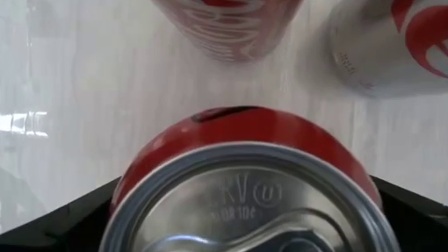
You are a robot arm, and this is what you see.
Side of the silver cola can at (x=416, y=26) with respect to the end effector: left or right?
right
